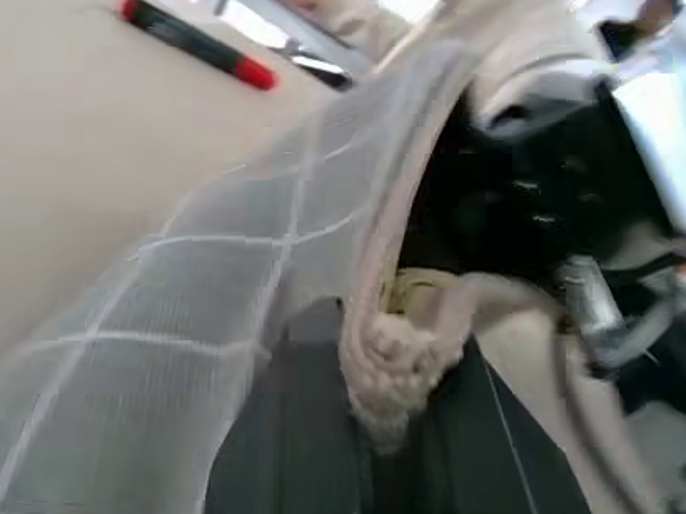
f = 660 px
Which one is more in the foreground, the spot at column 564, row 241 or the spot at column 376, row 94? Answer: spot at column 376, row 94
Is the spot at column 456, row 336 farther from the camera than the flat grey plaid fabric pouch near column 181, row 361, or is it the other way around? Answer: flat grey plaid fabric pouch near column 181, row 361
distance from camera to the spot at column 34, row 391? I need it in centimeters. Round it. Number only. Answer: 13
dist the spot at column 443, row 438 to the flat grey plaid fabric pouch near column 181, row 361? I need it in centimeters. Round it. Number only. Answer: 8
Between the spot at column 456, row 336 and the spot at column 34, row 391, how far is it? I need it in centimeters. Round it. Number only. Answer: 9
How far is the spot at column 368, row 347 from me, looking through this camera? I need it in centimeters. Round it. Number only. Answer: 7
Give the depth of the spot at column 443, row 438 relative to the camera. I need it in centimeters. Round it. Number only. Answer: 7
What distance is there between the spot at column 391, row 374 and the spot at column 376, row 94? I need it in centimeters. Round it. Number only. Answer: 9
